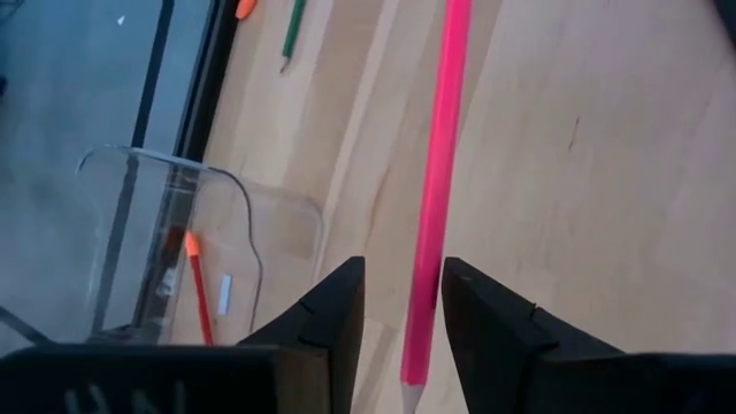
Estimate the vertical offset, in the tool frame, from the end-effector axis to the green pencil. 0.077 m up.
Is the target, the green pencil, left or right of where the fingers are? Left.
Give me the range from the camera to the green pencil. About 0.333 m.
